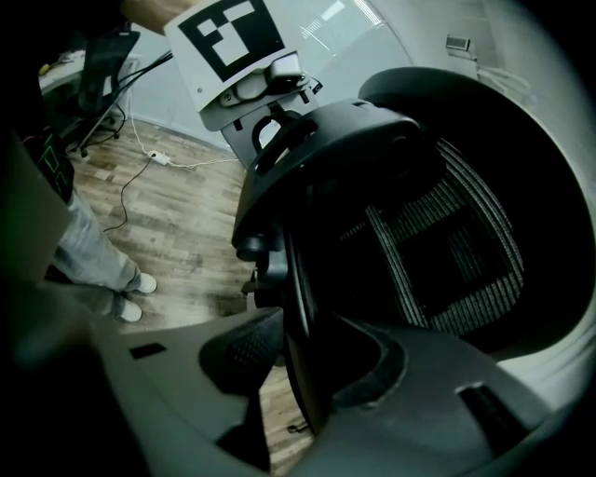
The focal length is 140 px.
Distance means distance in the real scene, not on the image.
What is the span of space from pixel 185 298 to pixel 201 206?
77.8 centimetres

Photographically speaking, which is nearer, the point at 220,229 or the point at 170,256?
the point at 170,256

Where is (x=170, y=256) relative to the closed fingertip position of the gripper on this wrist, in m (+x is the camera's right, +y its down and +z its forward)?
(-0.884, 0.072, 0.652)

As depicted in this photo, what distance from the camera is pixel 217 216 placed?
1155 millimetres

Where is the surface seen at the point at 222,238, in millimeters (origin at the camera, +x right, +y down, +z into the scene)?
(-665, -4, 1096)

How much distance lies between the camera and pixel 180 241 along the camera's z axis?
845 millimetres

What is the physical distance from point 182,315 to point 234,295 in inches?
15.03

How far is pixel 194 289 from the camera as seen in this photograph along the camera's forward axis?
2.554 feet

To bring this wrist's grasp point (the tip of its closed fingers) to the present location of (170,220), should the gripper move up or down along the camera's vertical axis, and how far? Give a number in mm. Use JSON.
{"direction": "up", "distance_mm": 192}

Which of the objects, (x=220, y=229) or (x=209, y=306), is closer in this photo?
(x=209, y=306)

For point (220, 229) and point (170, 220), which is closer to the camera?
point (170, 220)

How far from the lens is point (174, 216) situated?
2.887ft

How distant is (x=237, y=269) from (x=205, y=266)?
24.6 cm

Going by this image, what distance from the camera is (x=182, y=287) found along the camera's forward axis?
0.734 m

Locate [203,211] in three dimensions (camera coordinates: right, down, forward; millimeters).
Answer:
(-856, -241, 1082)

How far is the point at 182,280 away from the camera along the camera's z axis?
0.752 meters

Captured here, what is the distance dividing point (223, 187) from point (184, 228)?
2.097 ft

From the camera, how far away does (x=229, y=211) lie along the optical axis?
1.271m

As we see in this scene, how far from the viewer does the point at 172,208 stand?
89.2 cm

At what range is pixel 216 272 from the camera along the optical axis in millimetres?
938

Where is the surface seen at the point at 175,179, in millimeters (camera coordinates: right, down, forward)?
(-1161, -547, 991)

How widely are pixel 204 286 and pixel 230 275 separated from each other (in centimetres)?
21.3

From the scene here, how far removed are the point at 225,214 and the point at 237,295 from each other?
2.431 ft

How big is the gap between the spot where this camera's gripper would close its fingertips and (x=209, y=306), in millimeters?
1003
